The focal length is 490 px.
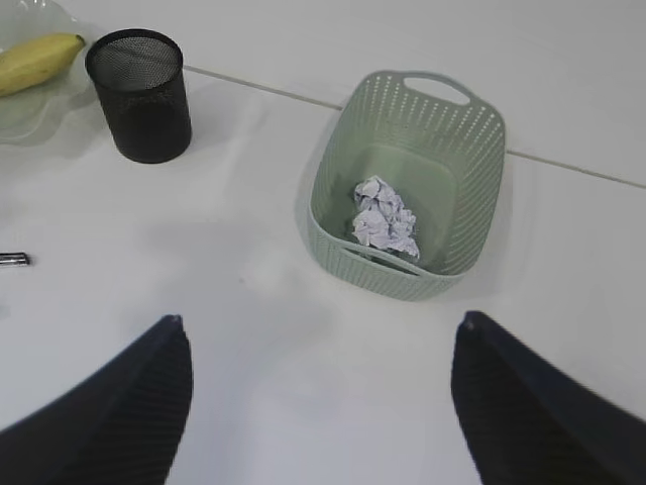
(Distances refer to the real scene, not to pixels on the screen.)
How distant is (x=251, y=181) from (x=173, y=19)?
269mm

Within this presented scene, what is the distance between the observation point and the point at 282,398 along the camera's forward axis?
41.4 centimetres

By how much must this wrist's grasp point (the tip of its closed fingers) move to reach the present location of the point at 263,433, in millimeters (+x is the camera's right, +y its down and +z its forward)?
(-47, 143, 277)

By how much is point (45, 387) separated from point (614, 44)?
78.5cm

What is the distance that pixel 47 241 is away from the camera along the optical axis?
461 millimetres

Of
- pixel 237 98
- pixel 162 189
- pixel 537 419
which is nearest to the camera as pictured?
pixel 537 419

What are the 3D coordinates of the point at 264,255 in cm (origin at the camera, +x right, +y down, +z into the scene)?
(-5.8, 3.1, 47.8)

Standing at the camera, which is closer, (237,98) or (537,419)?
(537,419)

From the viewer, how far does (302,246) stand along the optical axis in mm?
487

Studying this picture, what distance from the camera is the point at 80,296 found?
1.439 feet

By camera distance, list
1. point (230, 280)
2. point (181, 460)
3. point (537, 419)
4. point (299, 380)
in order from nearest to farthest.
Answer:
point (537, 419)
point (181, 460)
point (299, 380)
point (230, 280)

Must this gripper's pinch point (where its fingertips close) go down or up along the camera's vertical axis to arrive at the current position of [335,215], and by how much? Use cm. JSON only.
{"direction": "up", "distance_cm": 3.3}

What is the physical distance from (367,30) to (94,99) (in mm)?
349

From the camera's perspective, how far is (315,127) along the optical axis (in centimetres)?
56.5

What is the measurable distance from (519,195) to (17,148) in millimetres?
530

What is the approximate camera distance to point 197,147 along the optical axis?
0.535 meters

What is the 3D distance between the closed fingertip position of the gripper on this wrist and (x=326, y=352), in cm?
32.7

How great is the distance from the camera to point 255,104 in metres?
0.574

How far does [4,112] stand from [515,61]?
60.8cm

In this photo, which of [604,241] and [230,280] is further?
[604,241]

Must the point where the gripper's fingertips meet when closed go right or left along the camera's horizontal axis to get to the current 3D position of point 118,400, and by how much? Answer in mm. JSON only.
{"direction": "left", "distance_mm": 32}

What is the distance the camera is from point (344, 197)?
51.7 cm

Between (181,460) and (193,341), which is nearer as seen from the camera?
(181,460)

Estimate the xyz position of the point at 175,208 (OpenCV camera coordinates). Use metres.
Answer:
(-0.149, -0.014, 0.493)

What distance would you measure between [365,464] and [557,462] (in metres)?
0.358

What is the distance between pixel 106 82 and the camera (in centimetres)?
47.6

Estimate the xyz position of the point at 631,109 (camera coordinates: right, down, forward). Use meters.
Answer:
(0.386, -0.143, 0.630)
